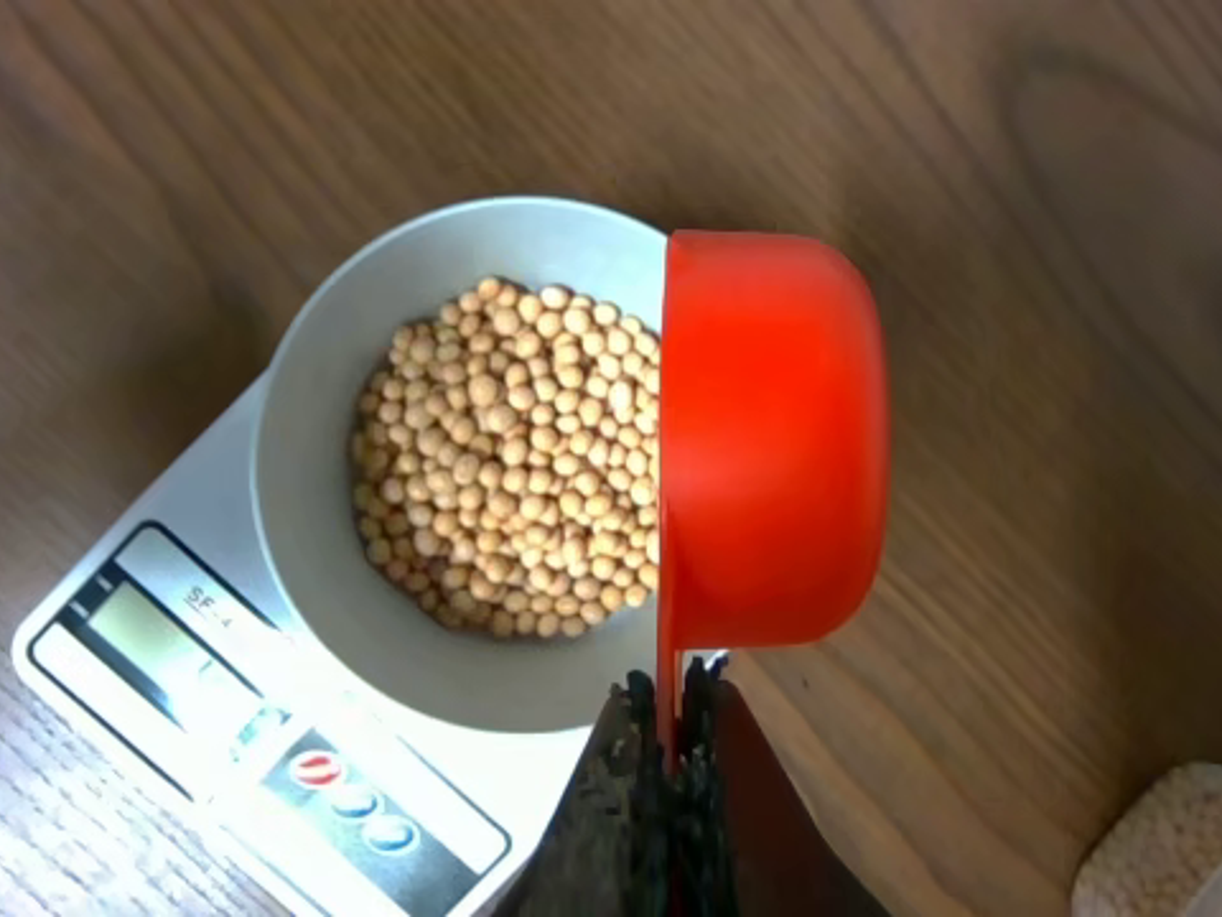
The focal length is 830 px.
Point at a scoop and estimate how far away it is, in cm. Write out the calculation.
Position in the image: (772, 434)
Opposite edges: (661, 489), (885, 493)
Span in the image = √((885 - 661)² + (493 - 489)²) = 224 px
True span ≈ 2.6 cm
Distance from the camera = focal length · true span / span in the image = 830 · 2.6 / 224 = 9.6 cm
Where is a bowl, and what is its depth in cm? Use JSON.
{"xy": [518, 686], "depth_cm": 19.8}
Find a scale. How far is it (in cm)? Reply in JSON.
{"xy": [378, 806], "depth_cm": 24.0}
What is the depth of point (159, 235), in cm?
25.0
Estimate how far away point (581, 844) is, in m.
0.065
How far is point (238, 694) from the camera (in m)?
0.235
